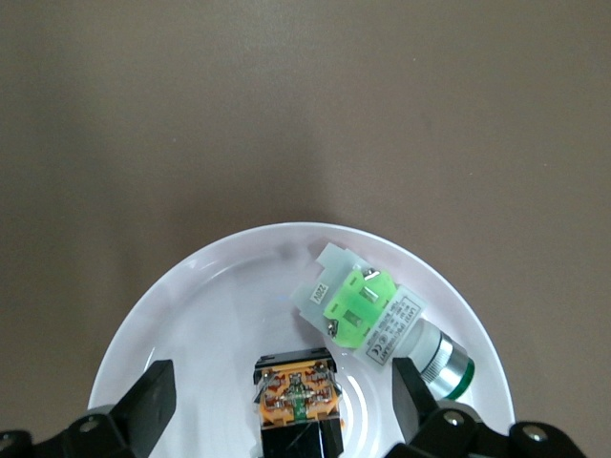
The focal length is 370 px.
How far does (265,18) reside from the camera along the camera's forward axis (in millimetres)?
201

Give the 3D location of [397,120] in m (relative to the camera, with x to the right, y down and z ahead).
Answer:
(0.048, -0.058, 0.196)

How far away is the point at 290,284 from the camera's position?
173 mm

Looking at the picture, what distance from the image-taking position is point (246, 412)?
0.557 feet

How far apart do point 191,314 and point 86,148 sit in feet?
0.333

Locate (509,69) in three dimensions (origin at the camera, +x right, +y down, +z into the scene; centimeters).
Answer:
(11.1, -8.9, 20.2)

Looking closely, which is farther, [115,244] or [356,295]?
[115,244]

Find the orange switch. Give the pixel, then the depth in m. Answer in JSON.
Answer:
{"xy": [297, 393], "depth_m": 0.150}

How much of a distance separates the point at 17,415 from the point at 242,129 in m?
0.172

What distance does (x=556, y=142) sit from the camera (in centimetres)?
19.8

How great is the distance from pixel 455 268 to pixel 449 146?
0.064 meters

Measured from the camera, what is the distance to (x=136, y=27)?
0.648 feet

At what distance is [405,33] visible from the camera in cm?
20.3

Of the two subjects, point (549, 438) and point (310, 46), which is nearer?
point (549, 438)

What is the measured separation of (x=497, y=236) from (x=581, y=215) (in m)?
0.048

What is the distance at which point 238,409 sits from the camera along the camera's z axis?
17.0cm

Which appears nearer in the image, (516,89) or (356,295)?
(356,295)

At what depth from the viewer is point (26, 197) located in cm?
18.3
